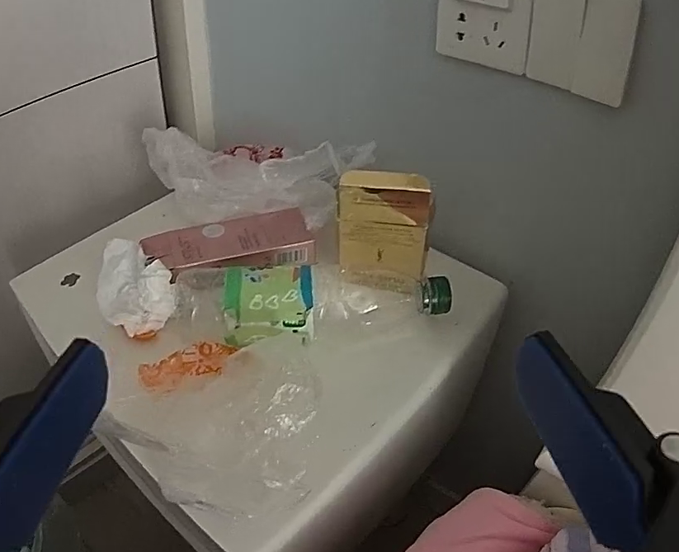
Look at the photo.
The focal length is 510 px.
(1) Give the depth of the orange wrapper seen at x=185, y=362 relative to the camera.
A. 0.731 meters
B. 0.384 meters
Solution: B. 0.384 meters
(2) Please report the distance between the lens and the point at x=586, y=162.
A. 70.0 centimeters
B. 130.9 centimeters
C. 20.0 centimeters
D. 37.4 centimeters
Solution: D. 37.4 centimeters
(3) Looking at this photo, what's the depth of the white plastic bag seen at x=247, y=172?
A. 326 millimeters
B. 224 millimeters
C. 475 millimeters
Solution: C. 475 millimeters
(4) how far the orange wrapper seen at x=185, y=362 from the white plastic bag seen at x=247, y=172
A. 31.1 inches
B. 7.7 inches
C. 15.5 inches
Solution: B. 7.7 inches
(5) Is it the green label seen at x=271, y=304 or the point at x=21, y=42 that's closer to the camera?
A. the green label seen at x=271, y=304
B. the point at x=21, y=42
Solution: A. the green label seen at x=271, y=304
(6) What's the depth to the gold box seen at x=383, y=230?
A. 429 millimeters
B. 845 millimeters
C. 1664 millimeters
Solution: A. 429 millimeters
